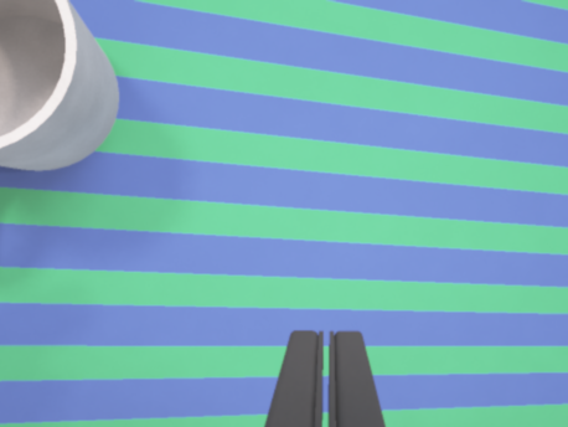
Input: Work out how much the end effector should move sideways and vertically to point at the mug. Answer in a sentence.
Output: To line the gripper up with the mug, it should move 142 mm to the left and 47 mm up.
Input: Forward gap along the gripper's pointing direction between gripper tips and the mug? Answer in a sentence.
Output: Ignoring sideways offset, the mug is ahead of the fingertips along the gripper's axis by 157 mm.
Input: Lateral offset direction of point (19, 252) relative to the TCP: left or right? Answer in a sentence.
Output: Compared with the jaws, point (19, 252) is off to the left.
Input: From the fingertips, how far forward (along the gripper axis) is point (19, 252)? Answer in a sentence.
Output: Ignoring sideways offset, point (19, 252) is ahead of the fingertips along the gripper's axis by 141 mm.
